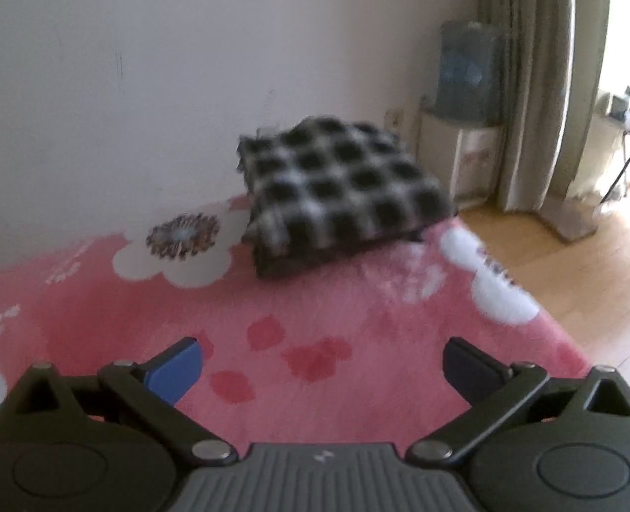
Behind the point at <431, 373>, at a greater camera distance, sits the black-and-white plaid garment at <339, 189>, by 12.4 centimeters.
The segment joining the point at <356, 6> and the black-and-white plaid garment at <339, 189> has a length of 101.4 centimeters.
In this image, the depth of the point at <298, 31> is roughly 111.8 centimeters.
